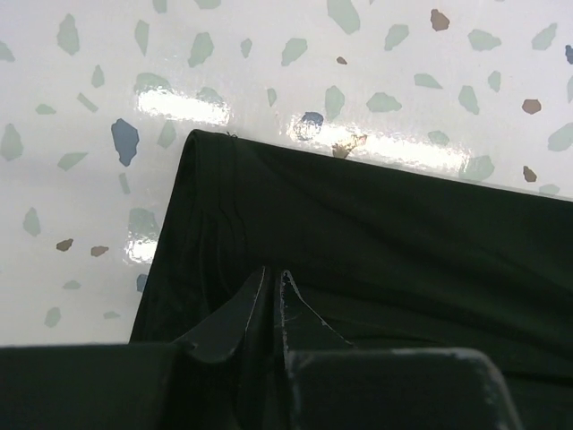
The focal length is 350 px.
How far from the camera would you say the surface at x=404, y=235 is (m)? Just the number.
0.182
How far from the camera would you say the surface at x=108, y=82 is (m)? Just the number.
0.162
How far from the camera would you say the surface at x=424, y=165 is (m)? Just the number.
0.180
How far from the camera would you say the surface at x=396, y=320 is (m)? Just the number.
0.189
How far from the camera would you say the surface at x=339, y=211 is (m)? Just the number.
0.179
